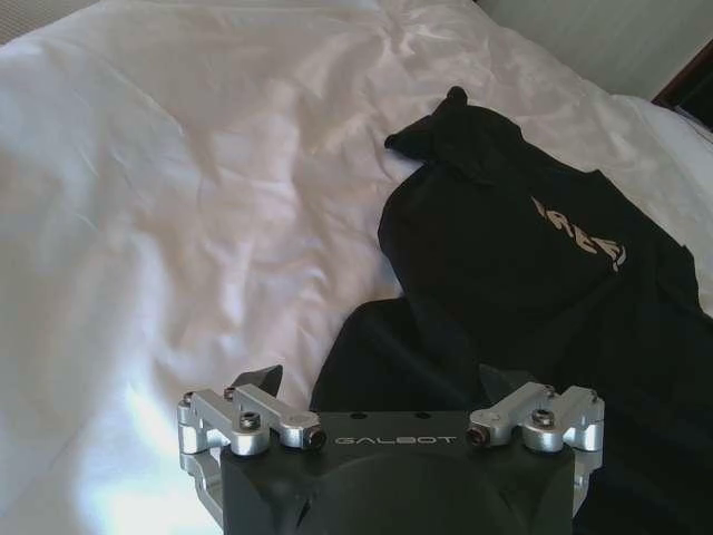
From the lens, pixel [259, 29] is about 55.2 cm away.
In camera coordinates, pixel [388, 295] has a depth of 35.6 cm.
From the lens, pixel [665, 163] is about 104.0 cm away.
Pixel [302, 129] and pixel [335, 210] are 11.0 cm apart.
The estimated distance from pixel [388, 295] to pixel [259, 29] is 40.9 cm.
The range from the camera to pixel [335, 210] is 39.2 cm.
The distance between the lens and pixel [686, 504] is 34.1 cm.
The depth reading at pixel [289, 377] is 25.9 cm.
